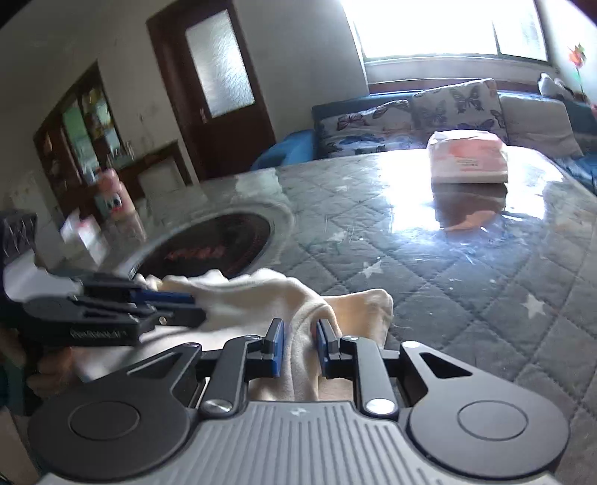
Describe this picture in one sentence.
Black gripper jaws with blue edges are at a piece of cream cloth on a shiny table with a quilted, star-dotted pattern, in a living room with a blue sofa, a dark wooden door and a bright window.
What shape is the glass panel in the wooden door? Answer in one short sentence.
The glass panel is rectangular.
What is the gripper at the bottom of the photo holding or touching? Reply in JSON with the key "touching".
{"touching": "cream cloth"}
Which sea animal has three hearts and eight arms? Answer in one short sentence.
An octopus has three hearts and eight arms.
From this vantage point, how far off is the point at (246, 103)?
220cm.
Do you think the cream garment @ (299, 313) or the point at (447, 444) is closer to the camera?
The point at (447, 444).
